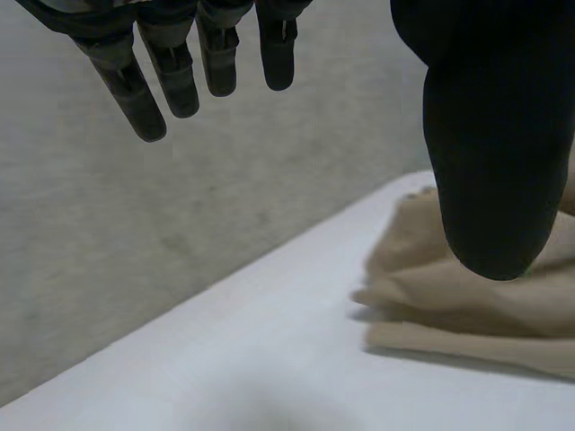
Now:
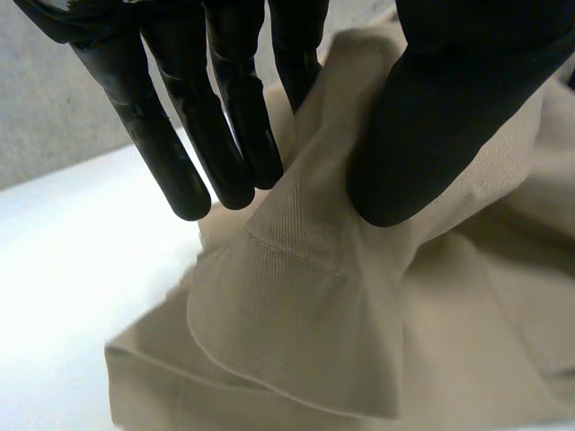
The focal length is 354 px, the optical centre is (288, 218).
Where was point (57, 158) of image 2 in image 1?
[12, 386]
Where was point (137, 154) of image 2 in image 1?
[108, 362]
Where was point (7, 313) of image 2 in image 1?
out of view
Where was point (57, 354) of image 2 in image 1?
out of view
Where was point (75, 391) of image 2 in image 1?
out of view
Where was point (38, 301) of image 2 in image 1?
out of view
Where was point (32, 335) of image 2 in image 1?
out of view
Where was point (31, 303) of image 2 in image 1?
out of view
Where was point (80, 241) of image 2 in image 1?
out of view
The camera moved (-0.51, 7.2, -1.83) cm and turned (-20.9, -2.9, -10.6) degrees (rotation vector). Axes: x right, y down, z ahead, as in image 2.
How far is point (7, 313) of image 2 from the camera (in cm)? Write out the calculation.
In image 1: out of view, so can't triangulate
Estimated depth ≈ 39.9 cm
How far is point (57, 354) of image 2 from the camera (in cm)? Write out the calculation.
In image 1: out of view, so can't triangulate
Estimated depth ≈ 35.8 cm
